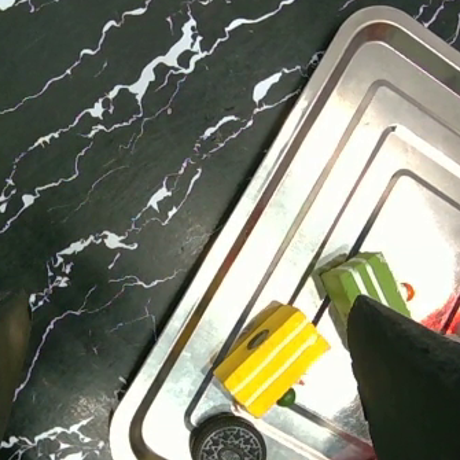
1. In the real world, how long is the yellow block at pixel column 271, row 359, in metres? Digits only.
0.062
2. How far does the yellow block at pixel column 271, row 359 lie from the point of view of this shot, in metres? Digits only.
0.319
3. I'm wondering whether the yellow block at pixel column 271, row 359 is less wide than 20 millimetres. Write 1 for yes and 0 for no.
0
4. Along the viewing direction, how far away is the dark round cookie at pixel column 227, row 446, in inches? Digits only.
13.0
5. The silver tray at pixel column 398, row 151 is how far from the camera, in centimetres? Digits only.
36.5
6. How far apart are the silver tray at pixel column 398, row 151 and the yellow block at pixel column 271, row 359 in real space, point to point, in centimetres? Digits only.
16.7
